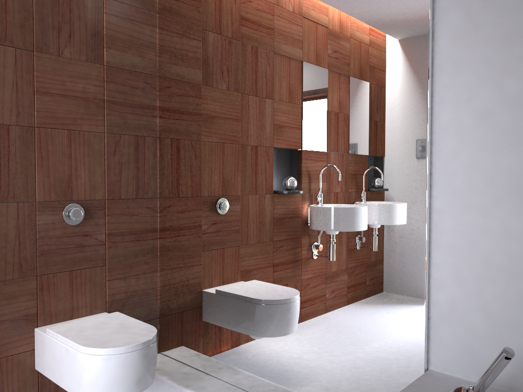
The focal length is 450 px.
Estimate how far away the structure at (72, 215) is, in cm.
203.9
